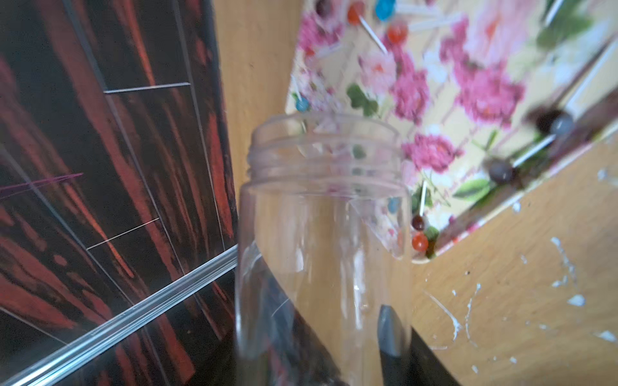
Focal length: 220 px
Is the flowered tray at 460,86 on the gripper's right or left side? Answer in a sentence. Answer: To line up with the flowered tray, the gripper must shift right.
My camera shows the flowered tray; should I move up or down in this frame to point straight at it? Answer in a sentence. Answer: In my own camera frame, to point at the flowered tray I have to go up.
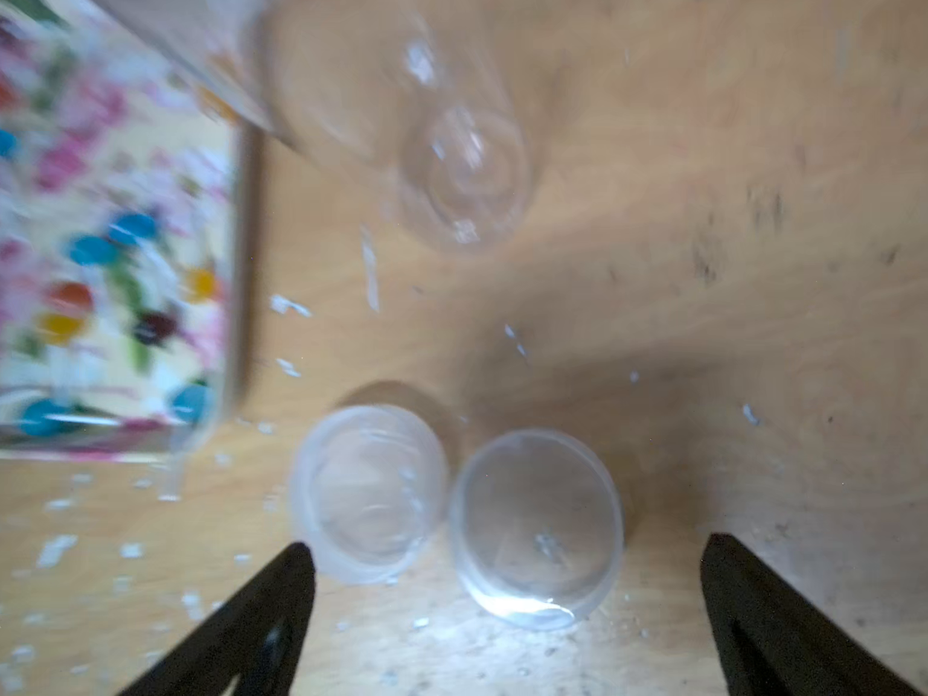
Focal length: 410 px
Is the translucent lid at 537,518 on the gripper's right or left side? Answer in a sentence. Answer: To line up with the translucent lid at 537,518, the gripper must shift right.
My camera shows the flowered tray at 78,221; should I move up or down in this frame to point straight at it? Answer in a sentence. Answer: In my own camera frame, to point at the flowered tray I have to go up.
